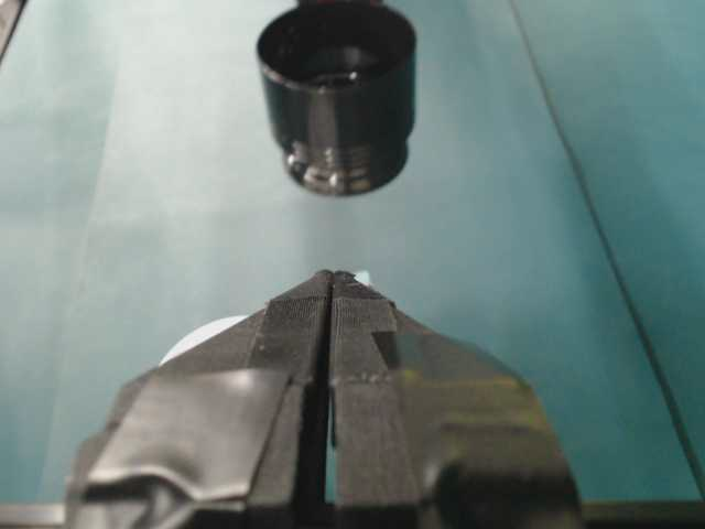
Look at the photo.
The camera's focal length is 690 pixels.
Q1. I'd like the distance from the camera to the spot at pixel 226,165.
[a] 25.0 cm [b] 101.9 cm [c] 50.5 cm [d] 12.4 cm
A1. c

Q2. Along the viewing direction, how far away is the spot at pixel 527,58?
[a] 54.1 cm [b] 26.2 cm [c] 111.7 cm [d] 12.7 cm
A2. a

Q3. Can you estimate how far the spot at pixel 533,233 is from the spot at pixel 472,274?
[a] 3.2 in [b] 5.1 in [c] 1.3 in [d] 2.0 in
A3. d

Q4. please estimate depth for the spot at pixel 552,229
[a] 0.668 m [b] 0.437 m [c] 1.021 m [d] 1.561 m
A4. b

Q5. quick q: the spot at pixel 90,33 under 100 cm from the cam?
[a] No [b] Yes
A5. b

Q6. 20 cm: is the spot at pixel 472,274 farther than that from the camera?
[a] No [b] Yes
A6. b

